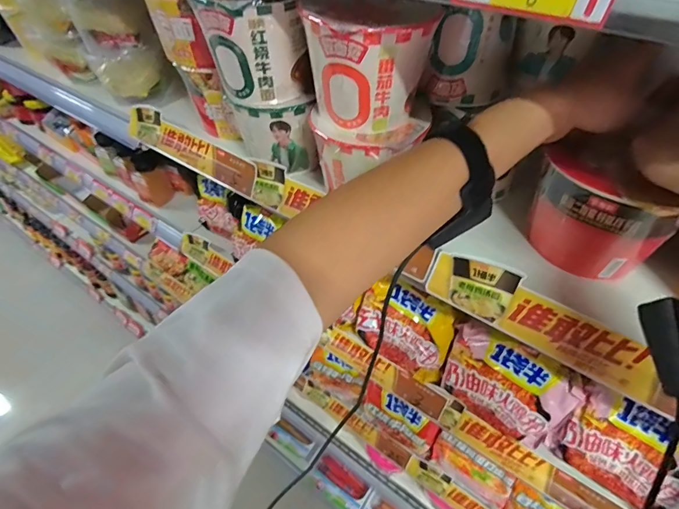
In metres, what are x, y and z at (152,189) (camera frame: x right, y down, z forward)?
(-0.439, -0.153, 0.918)

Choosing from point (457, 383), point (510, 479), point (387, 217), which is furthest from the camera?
point (510, 479)

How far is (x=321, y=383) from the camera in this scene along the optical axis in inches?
34.17

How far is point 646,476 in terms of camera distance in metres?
0.467

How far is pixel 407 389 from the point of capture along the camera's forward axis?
2.024 feet

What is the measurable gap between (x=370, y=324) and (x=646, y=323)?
1.230ft

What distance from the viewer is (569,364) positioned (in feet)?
1.209

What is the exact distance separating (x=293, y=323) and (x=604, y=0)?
0.828 feet

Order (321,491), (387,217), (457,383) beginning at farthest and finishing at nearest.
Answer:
(321,491), (457,383), (387,217)

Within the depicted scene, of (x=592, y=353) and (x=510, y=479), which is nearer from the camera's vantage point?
(x=592, y=353)

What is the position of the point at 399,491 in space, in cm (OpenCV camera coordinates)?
(15.5, 61.1, 100.8)

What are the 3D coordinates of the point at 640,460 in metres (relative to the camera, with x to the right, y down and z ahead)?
(0.363, 0.248, 0.471)

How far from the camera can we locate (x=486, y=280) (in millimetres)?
397

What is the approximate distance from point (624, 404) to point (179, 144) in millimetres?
705

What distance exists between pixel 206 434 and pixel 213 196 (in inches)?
25.13

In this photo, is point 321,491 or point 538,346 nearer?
point 538,346

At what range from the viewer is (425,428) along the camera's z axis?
0.715m

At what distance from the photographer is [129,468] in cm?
18.7

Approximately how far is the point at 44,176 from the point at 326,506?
4.969 feet

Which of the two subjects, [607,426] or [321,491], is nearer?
[607,426]

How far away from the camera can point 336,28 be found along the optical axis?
32.9 centimetres

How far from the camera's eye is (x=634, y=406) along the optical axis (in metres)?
0.470

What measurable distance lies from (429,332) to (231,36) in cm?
44.8
